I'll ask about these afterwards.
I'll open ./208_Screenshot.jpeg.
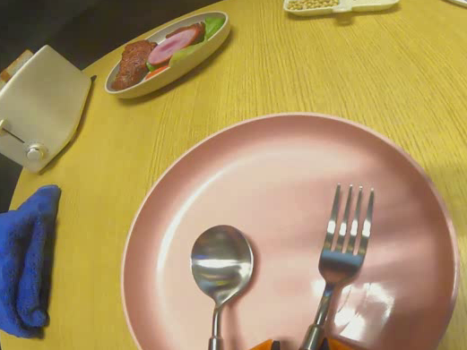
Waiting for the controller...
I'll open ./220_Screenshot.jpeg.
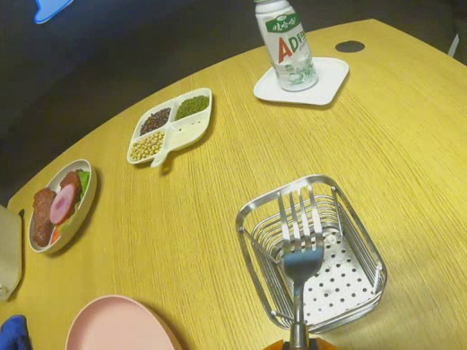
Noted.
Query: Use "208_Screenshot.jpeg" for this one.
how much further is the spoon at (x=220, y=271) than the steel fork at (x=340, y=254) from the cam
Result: 2.6 cm.
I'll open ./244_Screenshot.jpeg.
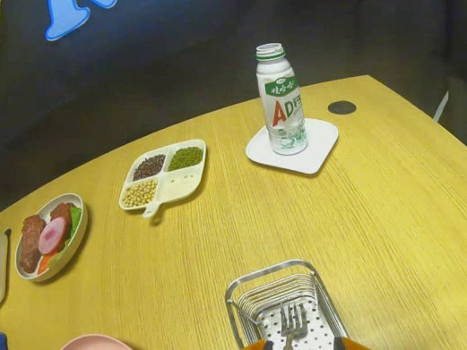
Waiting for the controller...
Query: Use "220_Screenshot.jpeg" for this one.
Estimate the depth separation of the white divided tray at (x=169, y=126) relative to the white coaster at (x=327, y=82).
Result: 6.8 cm.
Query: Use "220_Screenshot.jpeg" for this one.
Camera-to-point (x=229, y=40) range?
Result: 58.2 cm.
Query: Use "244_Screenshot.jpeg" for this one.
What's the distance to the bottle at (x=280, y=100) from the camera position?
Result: 39.0 cm.
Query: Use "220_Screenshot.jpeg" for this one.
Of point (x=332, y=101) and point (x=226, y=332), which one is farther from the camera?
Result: Point (x=332, y=101).
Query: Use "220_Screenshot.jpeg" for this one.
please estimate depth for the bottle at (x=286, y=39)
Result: 35.1 cm.
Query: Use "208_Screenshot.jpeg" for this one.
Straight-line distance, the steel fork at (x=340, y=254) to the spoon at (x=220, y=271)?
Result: 7.5 cm.
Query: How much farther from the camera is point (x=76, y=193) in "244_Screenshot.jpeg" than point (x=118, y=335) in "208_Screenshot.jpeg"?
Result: 38.9 cm.
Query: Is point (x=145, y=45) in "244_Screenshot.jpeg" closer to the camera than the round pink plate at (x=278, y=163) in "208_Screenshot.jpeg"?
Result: No.
